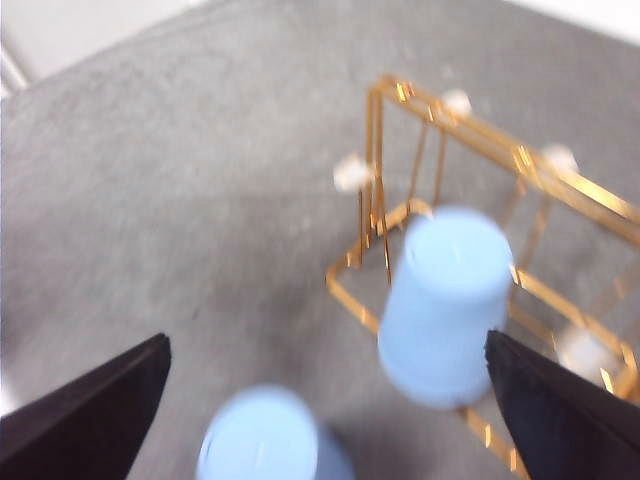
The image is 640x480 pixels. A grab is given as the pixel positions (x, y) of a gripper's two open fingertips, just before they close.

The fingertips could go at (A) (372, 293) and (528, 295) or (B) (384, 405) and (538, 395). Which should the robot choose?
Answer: A

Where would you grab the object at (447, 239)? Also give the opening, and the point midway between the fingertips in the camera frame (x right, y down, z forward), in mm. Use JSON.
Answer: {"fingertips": [[378, 279], [524, 315]], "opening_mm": 84, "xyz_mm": [70, 34, 264]}

